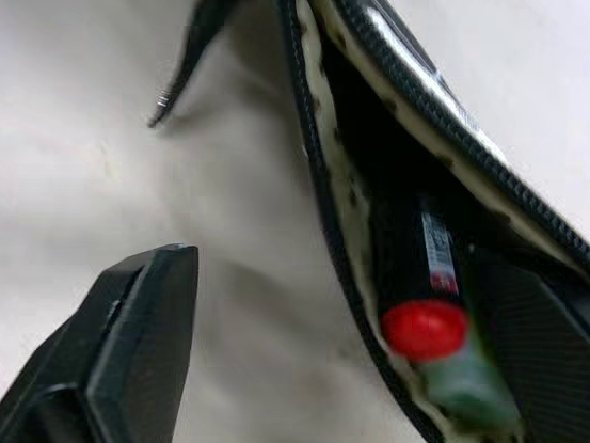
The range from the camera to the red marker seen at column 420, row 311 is 8.4 cm.
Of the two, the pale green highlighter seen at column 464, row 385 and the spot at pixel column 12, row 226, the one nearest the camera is the pale green highlighter seen at column 464, row 385.
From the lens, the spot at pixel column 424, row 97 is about 7.4 cm away.
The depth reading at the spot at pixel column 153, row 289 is 7.0 cm.
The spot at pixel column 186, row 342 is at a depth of 9.1 cm.
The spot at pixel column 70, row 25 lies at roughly 12.6 cm from the camera.
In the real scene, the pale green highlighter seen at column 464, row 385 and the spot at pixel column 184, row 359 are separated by 5.9 cm, point to point.
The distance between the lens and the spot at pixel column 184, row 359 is 8.9 cm.
